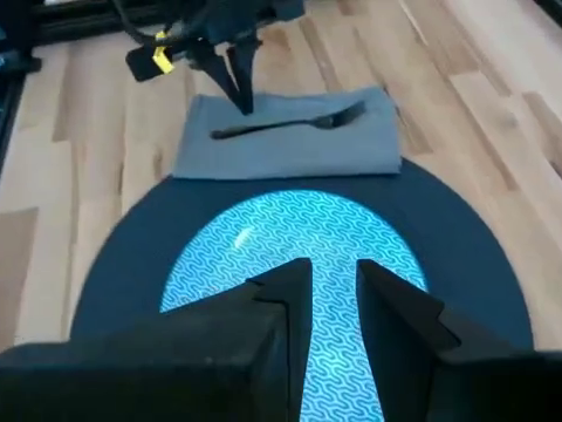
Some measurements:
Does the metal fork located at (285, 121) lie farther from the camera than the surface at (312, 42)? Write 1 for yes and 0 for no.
0

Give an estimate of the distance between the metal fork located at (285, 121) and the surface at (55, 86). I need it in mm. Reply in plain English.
Roughly 323 millimetres.

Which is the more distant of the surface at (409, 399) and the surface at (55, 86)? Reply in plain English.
The surface at (55, 86) sits farther back.

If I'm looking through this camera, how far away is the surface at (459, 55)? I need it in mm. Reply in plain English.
Roughly 479 millimetres from the viewpoint.

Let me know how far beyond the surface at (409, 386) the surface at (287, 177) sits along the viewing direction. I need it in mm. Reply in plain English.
325 millimetres farther.

